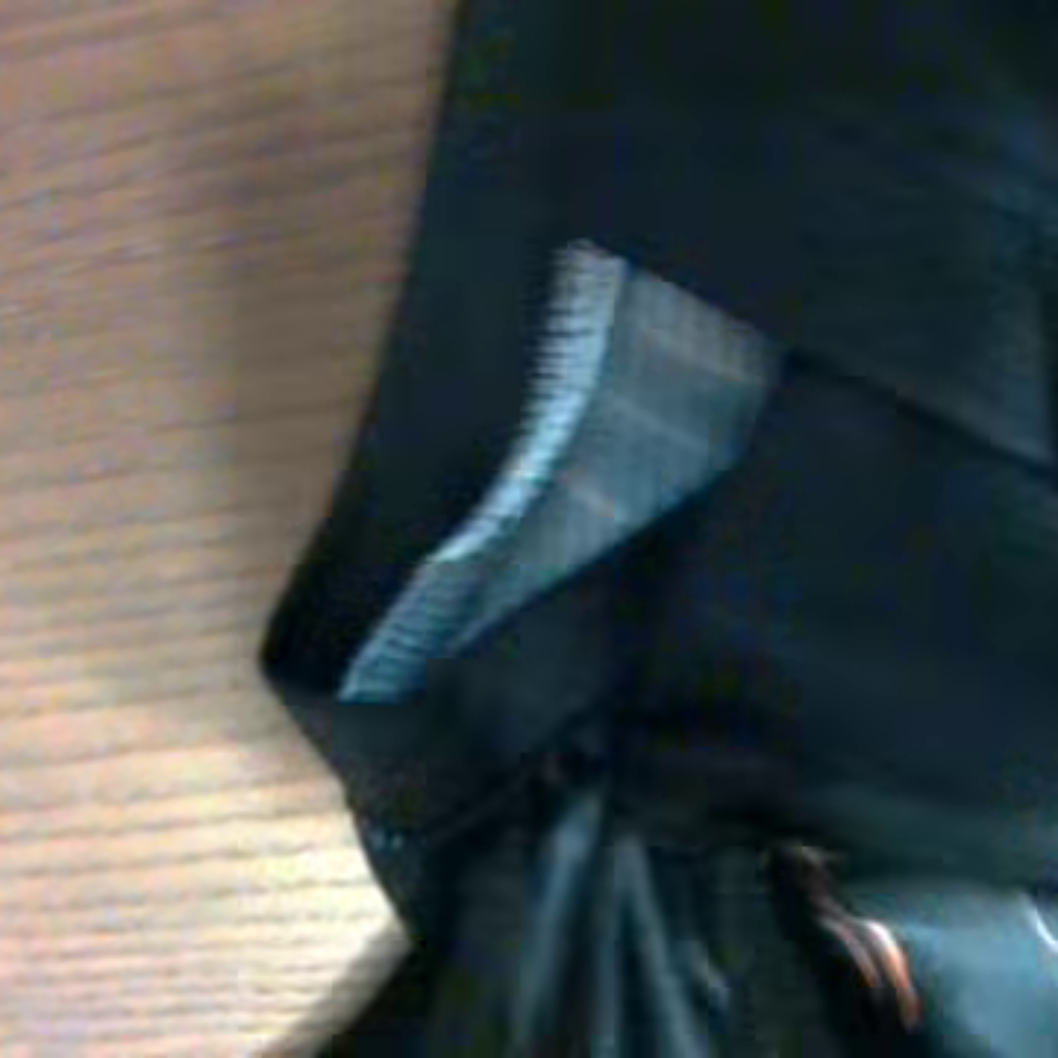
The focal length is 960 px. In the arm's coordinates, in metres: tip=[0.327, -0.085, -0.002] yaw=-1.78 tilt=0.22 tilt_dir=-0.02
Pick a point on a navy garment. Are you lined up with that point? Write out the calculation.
Navy garment: at (912, 650)
Going straight down, the gripper lands at: (616, 829)
Error right in the image: about 0.029 m
Error up in the image: about 0.022 m
Image right, in the arm's axes = (cos(yaw), sin(yaw)) = (cos(-1.78), sin(-1.78)) = (-0.208, -0.978)
Image up, in the arm's axes = (-sin(yaw), cos(yaw)) = (0.978, -0.208)
Move = error right * image right + error up * image up = 0.029 * (-0.208, -0.978) + 0.022 * (0.978, -0.208) = (0.015, -0.033) m
Target = tip + move = (0.327, -0.085) + (0.015, -0.033) = (0.342, -0.118) m
Distance to move = sqrt(0.015^2 + (-0.033)^2) = 0.036 m
Lined up (within 0.02 m)? 0.036 >= 0.02, so no
